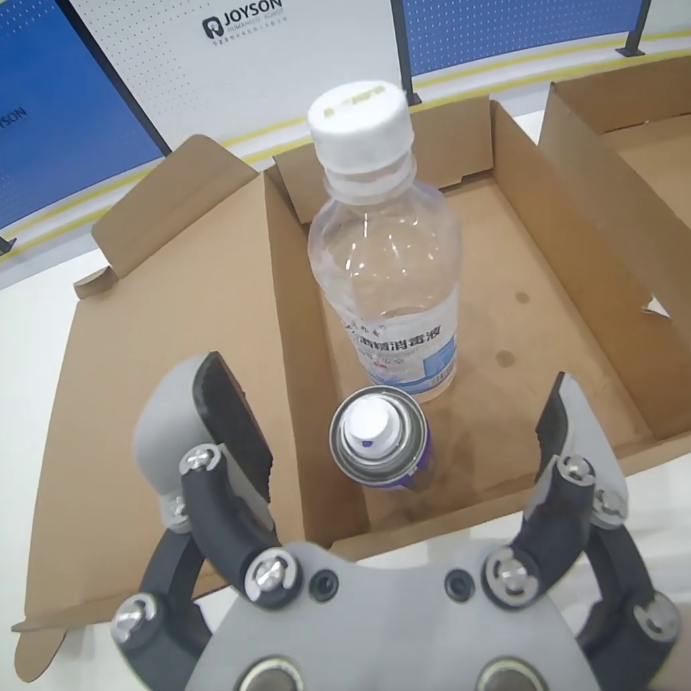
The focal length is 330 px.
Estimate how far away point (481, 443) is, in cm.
21.9
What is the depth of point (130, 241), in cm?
31.3
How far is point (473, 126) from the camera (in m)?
0.292
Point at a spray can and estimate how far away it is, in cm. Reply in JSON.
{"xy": [380, 446], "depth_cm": 12.5}
